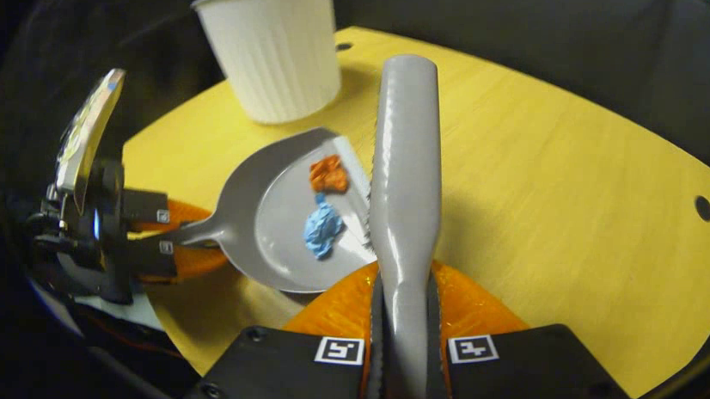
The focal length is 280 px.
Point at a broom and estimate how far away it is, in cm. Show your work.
Location: (407, 181)
Edge pixels: (370, 233), (437, 233)
Size in pixels = 437 − 370 = 67 px
Physical size ≈ 2.8 cm
Depth = focal length × physical size ÷ size in pixels = 280 × 2.8 ÷ 67 = 11.7 cm
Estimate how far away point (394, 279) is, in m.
0.106
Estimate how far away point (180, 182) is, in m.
0.311
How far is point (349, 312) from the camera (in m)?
0.092
